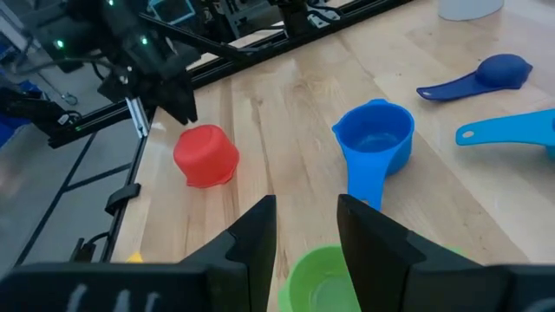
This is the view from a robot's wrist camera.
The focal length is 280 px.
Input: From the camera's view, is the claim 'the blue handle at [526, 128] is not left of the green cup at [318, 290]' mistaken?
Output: no
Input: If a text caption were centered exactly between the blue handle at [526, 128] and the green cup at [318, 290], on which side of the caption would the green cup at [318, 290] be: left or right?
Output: left
